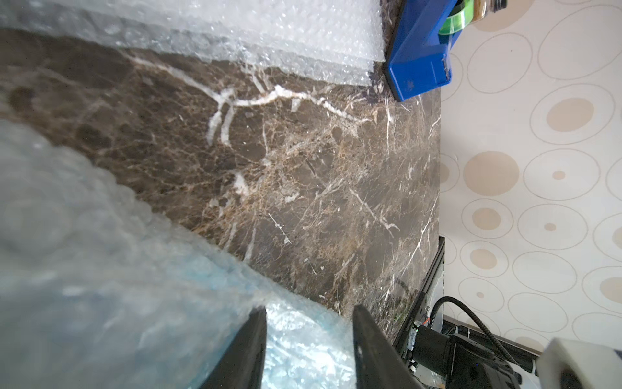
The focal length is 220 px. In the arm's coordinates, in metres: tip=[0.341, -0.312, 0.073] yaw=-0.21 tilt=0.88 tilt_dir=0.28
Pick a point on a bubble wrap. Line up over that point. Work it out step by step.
Bubble wrap: pixel (318, 38)
Where the gripper would land: (232, 270)
Gap right in the image ≈ 0.073 m
Gap up in the image ≈ 0.157 m
Image right, in the arm's axes = (cos(yaw), sin(yaw)) = (cos(-0.21), sin(-0.21)) = (0.978, -0.208)
Image up, in the arm's axes = (-sin(yaw), cos(yaw)) = (0.208, 0.978)
Move = gap right · image right + gap up · image up = 0.073 · (0.978, -0.208) + 0.157 · (0.208, 0.978) = (0.104, 0.138) m
New position = tip + move = (0.341, -0.312) + (0.104, 0.138) = (0.445, -0.174) m
Length of the move = √(0.104² + 0.138²) = 0.173 m
Lined up already (within 0.02 m)? 0.173 ≥ 0.02, so no
